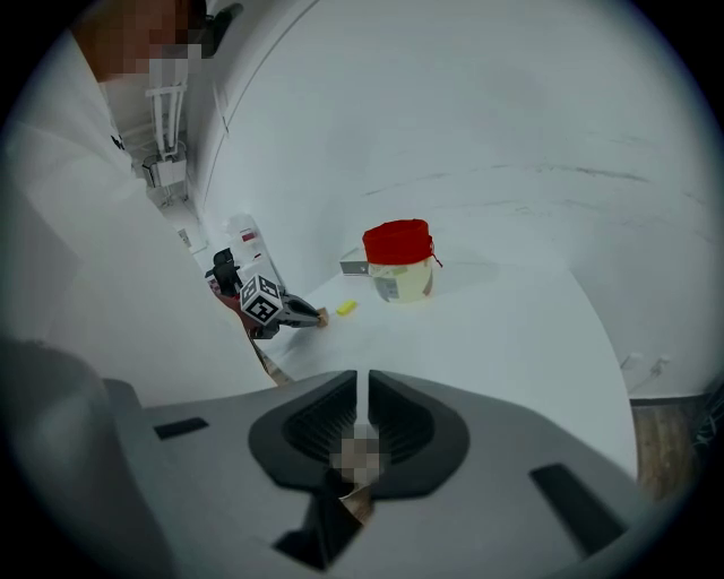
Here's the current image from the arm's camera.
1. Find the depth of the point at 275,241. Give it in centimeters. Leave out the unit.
126.6
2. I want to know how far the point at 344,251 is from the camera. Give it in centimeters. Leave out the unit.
89.8
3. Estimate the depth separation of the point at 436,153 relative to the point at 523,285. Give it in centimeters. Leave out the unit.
7.0
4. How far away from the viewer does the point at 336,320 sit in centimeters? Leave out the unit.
47.1
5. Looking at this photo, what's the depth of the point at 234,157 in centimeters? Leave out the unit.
101.3
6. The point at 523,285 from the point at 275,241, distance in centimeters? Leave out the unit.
149.5
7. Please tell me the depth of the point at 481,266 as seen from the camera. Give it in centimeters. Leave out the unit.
50.8
